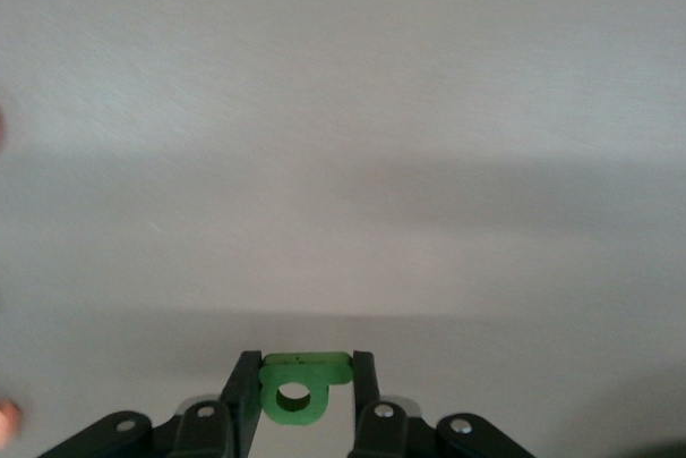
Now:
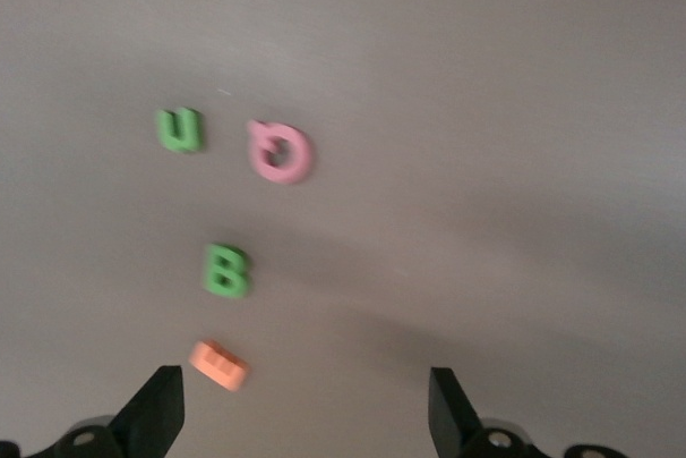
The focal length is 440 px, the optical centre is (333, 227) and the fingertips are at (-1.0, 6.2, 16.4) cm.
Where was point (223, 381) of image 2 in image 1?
out of view
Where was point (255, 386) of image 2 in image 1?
[34, 432]
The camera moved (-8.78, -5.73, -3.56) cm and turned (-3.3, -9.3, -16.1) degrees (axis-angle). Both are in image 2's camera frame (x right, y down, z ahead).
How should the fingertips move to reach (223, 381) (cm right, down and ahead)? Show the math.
Match in image 1: out of view, so can't triangulate
Depth ~ 28.6 cm
Right of the camera = (x - centre x) * depth / focal length = (223 - 333) * 28.6 / 440 = -7.2 cm
Down from the camera = (y - centre y) * depth / focal length = (381 - 227) * 28.6 / 440 = 10.0 cm
Offset = (right, down, depth) - fingertips = (-7.2, 10.0, 28.6) - (-1.0, 6.2, 16.4) = (-6.2, 3.8, 12.2) cm
Between the fingers? no
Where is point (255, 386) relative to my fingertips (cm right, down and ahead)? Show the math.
Match in image 1: (34, 432)
Lens distortion: small
Corrected for the turn = (34, 432) rotated by (3.3, 9.3, 16.1) degrees = (97, 314)
Parallax in x = 97 - 255 = -158 px
Pixels from centre = 97 - 333 = -236 px
Depth = (focal length * move right - pixels from centre * move ahead) / parallax = (440 * (-8.78) - (-236) * (-3.56)) / (-158) = (-3863.2 - 840.16) / (-158) = -4703.36 / (-158) = 29.8 cm
Right of the camera = (x - centre x) * depth / focal length = (255 - 333) * 29.8 / 440 = -5.3 cm
Down from the camera = (y - centre y) * depth / focal length = (386 - 227) * 29.8 / 440 = 10.8 cm
Offset = (right, down, depth) - fingertips = (-5.3, 10.8, 29.8) - (-1.0, 6.2, 16.4) = (-4.3, 4.6, 13.4) cm
Between the fingers? no
